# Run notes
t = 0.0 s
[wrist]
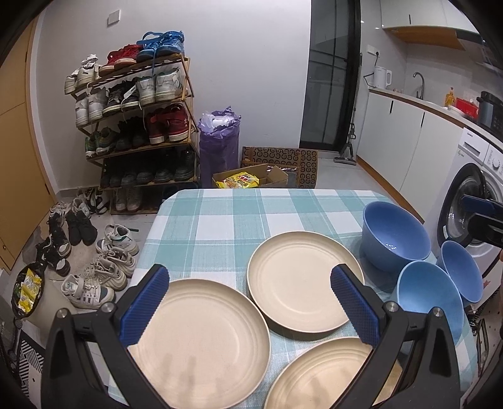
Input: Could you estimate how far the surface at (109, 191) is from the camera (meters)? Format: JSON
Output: {"value_m": 1.073}
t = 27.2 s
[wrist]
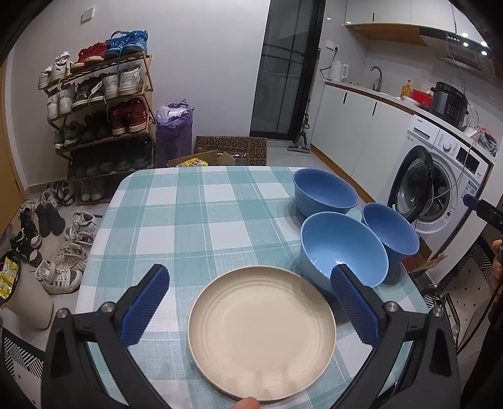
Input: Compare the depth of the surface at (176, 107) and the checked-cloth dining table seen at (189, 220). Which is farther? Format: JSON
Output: {"value": "surface at (176, 107)"}
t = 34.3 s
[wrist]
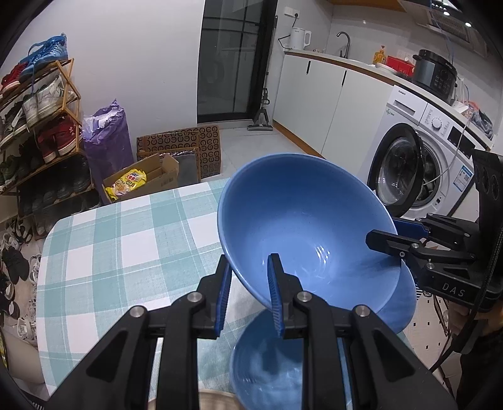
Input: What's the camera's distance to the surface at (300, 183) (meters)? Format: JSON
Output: {"value_m": 0.208}
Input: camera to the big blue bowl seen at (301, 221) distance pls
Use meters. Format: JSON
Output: {"value_m": 0.217}
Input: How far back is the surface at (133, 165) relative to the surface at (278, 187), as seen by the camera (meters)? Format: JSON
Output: {"value_m": 0.535}
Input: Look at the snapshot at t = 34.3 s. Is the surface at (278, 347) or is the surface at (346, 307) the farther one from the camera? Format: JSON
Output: {"value": "surface at (278, 347)"}
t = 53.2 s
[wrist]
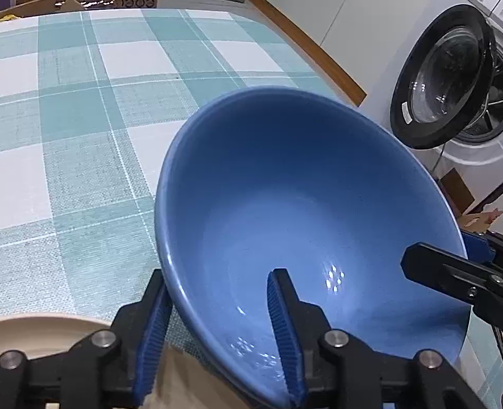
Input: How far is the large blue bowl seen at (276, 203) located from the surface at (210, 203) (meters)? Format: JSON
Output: {"value_m": 0.051}
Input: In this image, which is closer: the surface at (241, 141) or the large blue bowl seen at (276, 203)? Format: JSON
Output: {"value": "surface at (241, 141)"}
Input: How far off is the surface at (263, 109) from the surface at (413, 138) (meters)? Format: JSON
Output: {"value_m": 0.782}
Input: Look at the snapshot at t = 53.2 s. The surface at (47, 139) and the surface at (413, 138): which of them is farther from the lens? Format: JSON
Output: {"value": "surface at (413, 138)"}
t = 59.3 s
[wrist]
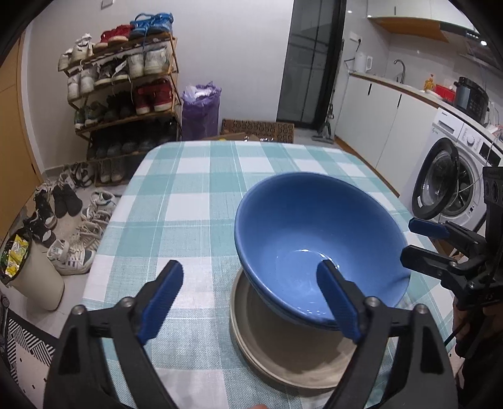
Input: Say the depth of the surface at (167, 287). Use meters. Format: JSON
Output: {"value_m": 0.087}
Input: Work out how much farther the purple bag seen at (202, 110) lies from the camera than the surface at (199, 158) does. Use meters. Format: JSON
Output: {"value_m": 0.333}
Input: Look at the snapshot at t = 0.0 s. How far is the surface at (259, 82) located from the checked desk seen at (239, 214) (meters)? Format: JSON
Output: {"value_m": 0.871}
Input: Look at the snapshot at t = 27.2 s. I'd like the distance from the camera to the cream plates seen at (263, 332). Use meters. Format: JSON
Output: {"value_m": 0.236}
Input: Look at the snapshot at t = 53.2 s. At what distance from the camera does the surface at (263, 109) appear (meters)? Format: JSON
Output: {"value_m": 0.171}
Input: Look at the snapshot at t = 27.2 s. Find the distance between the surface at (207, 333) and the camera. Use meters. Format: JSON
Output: {"value_m": 0.219}
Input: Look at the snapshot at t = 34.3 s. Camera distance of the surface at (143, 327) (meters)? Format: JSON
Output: {"value_m": 0.056}
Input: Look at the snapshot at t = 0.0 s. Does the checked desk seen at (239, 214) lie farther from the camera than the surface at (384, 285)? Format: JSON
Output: {"value": true}
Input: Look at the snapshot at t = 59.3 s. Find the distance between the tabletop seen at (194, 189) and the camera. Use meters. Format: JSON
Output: {"value_m": 0.368}
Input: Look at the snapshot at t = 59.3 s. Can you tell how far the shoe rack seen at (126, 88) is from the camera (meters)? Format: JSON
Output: {"value_m": 0.761}
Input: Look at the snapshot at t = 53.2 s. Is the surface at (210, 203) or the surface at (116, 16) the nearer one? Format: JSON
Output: {"value": "surface at (210, 203)"}
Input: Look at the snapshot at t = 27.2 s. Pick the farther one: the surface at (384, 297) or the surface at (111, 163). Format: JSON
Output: {"value": "surface at (111, 163)"}
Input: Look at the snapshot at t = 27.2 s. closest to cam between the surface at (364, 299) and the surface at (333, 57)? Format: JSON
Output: {"value": "surface at (364, 299)"}
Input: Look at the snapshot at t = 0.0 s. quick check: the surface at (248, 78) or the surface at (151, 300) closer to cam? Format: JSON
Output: {"value": "surface at (151, 300)"}
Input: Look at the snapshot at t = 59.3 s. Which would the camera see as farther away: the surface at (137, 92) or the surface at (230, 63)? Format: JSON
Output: {"value": "surface at (230, 63)"}
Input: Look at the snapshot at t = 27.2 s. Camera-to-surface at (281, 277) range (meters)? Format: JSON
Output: {"value_m": 0.285}
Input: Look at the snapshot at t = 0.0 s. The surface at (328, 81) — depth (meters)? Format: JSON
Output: {"value_m": 1.453}
